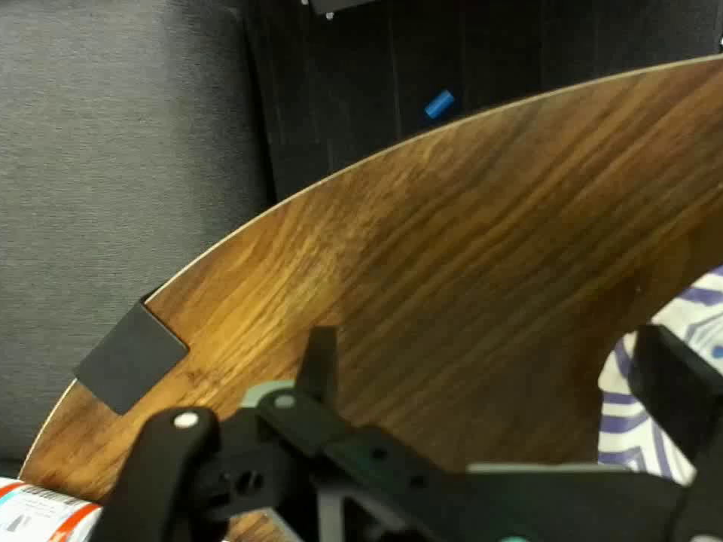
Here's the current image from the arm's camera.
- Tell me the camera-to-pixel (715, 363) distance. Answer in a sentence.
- The camera is 17.8 centimeters from pixel (715, 363).
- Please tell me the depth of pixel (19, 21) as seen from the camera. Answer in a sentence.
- That's 83.1 centimeters.
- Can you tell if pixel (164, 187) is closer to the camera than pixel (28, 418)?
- Yep
